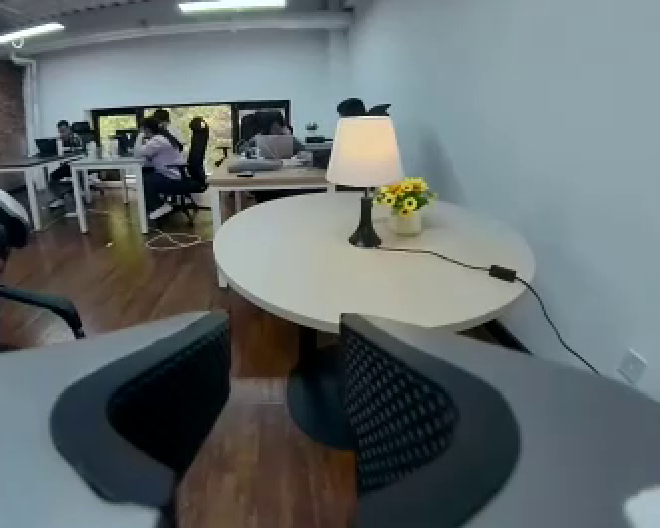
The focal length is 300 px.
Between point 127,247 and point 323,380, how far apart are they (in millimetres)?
2056

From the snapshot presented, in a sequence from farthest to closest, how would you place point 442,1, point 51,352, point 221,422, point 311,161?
point 311,161 > point 442,1 > point 221,422 > point 51,352

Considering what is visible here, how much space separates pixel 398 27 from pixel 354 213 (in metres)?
1.869

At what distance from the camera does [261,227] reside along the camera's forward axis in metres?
1.004

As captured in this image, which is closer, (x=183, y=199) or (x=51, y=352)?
(x=51, y=352)

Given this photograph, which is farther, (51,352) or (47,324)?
(47,324)

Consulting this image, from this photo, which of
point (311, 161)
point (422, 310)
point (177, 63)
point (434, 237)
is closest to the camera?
point (422, 310)

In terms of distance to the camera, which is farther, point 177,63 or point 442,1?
point 177,63

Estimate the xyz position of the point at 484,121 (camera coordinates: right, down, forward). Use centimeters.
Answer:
(80.4, -66.8, 133.4)

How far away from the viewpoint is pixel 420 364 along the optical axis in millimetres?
87

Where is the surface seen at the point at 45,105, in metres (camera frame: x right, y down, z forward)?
(-4.212, -2.026, 2.857)

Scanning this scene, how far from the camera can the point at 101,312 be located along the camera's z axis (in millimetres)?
1576

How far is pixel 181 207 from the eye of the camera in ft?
9.464

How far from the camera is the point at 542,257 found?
117.5 centimetres

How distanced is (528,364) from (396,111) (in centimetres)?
262.4

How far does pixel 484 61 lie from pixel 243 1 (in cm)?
234.3

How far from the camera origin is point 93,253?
214.7 cm

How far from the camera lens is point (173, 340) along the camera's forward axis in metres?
0.088

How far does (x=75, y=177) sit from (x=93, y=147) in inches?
13.16

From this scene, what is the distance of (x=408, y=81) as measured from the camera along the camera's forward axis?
198.8 cm

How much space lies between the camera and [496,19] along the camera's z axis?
997mm

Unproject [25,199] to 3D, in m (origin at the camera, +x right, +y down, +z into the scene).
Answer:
(-4.215, -0.571, 2.952)

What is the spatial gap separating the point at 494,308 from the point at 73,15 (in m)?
5.156
